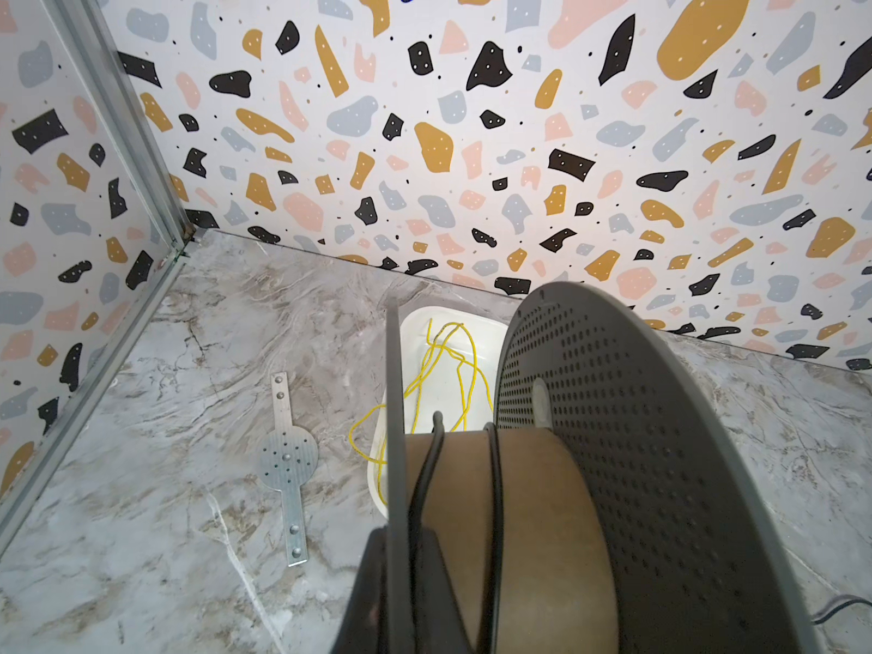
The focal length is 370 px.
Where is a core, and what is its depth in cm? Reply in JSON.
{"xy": [536, 510], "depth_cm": 11.5}
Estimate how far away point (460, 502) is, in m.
0.115
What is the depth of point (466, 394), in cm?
47.3
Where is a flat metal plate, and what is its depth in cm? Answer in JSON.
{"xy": [288, 458], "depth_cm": 40.1}
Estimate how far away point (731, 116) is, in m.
0.369
